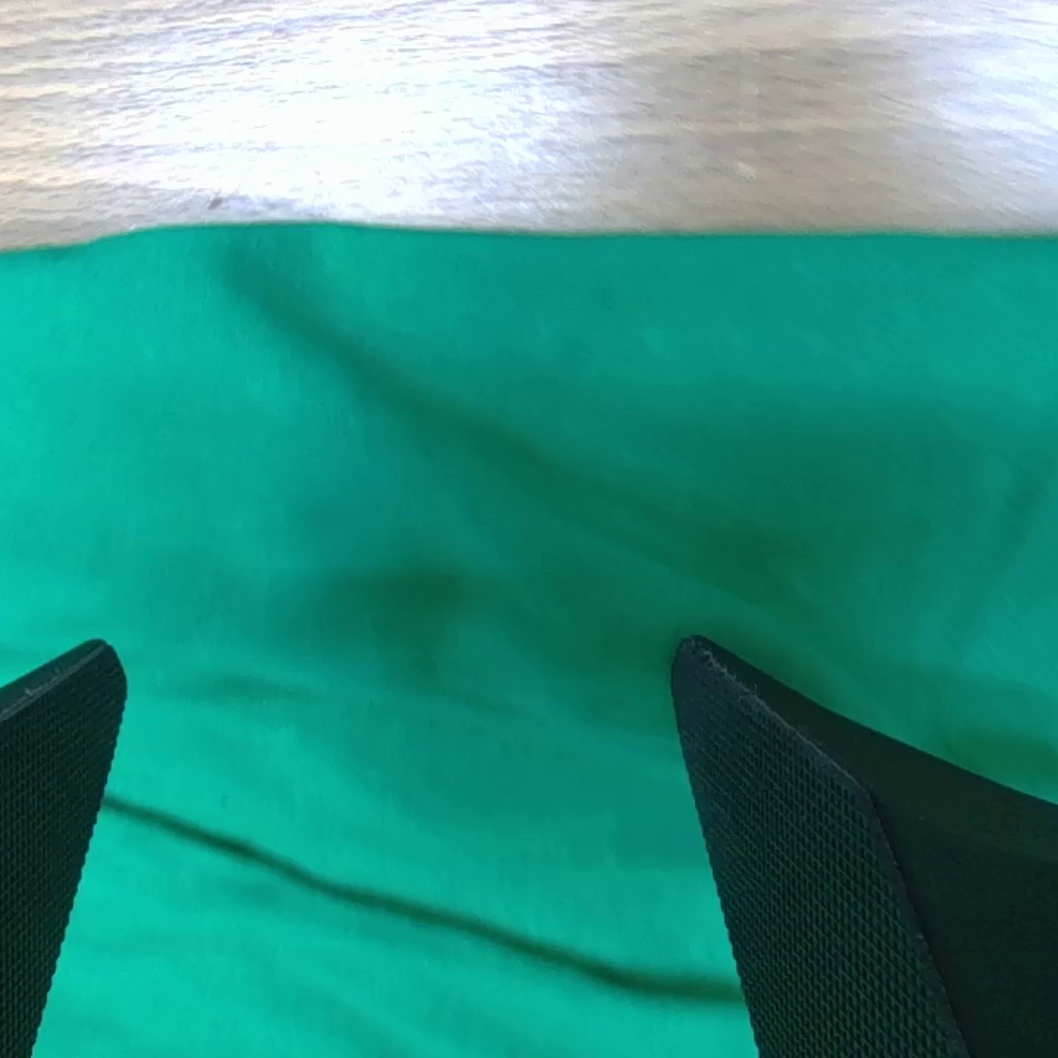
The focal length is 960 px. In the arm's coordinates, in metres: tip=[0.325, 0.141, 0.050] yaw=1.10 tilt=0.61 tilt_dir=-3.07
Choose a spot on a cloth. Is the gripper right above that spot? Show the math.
Cloth: pixel (388, 468)
Going straight down, the gripper lands at: (466, 579)
Gap right in the picture ~ -0.015 m
Gap up in the picture ~ 0.020 m
Picture right, in the arm's axes = (cos(yaw), sin(yaw)) = (cos(1.10), sin(1.10)) = (0.454, 0.891)
Picture up, in the arm's axes = (-sin(yaw), cos(yaw)) = (-0.891, 0.454)
Move = gap right * picture right + gap up * picture up = -0.015 * (0.454, 0.891) + 0.020 * (-0.891, 0.454) = (-0.025, -0.004) m
Goal = tip + move = (0.325, 0.141) + (-0.025, -0.004) = (0.300, 0.137) m
Distance to move = sqrt((-0.025)**2 + (-0.004)**2) = 0.025 m
Lined up (within 0.02 m)? 0.025 >= 0.02, so no
